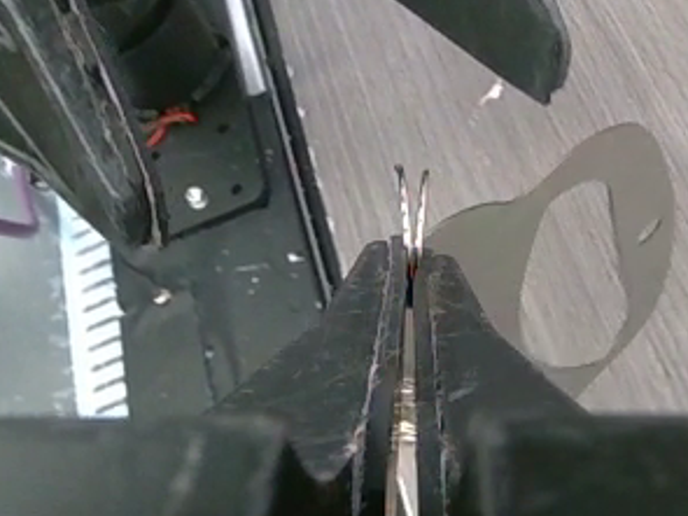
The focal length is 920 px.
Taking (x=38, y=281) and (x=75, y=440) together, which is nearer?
(x=75, y=440)

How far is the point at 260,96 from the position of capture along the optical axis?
0.496m

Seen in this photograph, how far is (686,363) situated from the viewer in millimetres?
369

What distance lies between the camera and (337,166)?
1.523ft

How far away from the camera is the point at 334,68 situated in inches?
19.27

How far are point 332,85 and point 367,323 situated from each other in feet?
1.277

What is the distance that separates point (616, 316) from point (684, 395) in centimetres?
4.3

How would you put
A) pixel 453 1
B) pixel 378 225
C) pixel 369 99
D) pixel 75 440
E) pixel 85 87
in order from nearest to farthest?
pixel 75 440 → pixel 85 87 → pixel 453 1 → pixel 378 225 → pixel 369 99

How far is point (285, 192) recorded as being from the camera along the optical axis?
0.465 meters

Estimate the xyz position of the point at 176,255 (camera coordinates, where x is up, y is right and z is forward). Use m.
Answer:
(0.002, -0.084, 0.471)

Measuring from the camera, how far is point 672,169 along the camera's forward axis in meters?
0.403

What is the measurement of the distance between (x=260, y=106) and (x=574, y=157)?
174mm

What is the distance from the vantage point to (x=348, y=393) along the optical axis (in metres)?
0.090

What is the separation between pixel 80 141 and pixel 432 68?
34.4cm

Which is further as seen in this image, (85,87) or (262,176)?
(262,176)

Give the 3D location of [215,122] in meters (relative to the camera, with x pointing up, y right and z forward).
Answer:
(0.072, -0.067, 0.487)

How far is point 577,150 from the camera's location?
0.419 meters
